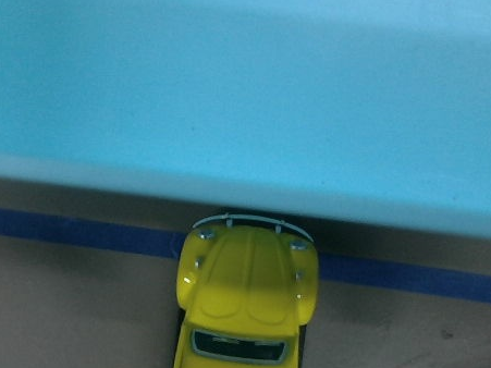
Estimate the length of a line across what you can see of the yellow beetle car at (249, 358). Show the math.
True size ≈ 3.8 cm
Opposite edges: (176, 351), (299, 364)
Size in pixels = √((299 − 176)² + (364 − 351)²) = 124 px
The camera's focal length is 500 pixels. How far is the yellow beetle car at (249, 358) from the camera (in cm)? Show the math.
Distance from the camera = focal length × true size ÷ size in pixels = 500 × 3.8 ÷ 124 = 15.3 cm
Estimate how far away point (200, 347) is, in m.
0.155
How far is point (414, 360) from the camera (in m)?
0.188
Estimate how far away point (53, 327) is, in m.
0.191
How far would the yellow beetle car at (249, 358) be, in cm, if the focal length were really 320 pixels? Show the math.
Distance from the camera = focal length × true size ÷ size in pixels = 320 × 3.8 ÷ 124 = 9.8 cm
